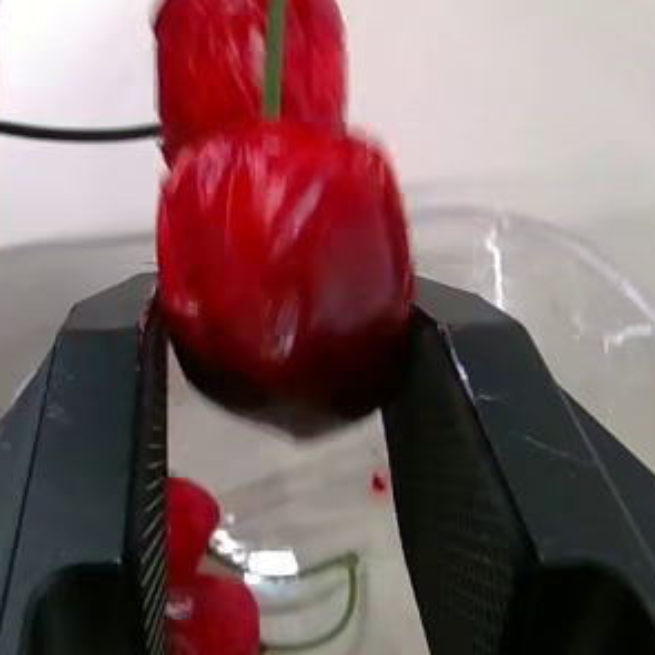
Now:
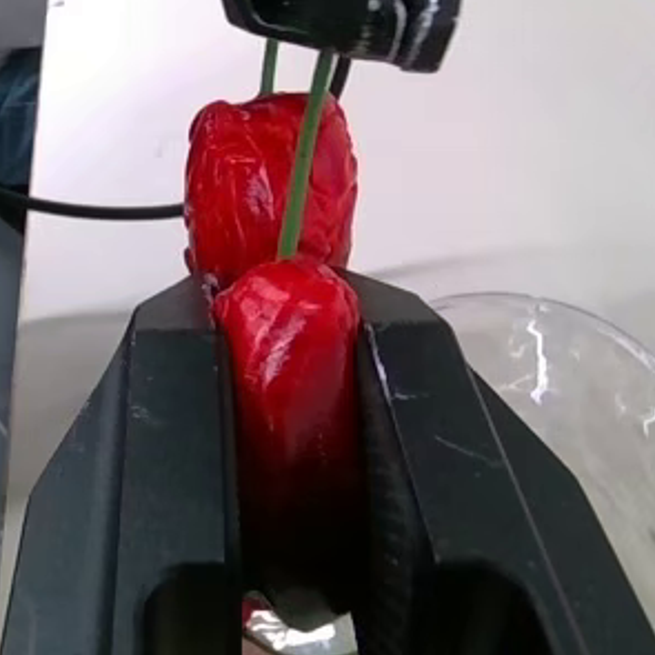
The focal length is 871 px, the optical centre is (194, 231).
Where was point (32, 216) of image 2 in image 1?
out of view
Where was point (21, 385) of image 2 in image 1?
out of view
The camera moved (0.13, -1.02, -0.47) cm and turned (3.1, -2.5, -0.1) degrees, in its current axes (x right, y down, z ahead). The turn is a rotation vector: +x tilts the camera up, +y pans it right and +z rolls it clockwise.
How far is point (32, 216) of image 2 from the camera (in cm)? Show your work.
In image 1: out of view, so can't triangulate
Estimated depth ≈ 42.7 cm
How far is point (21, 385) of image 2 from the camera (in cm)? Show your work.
In image 1: out of view, so can't triangulate
Estimated depth ≈ 34.1 cm
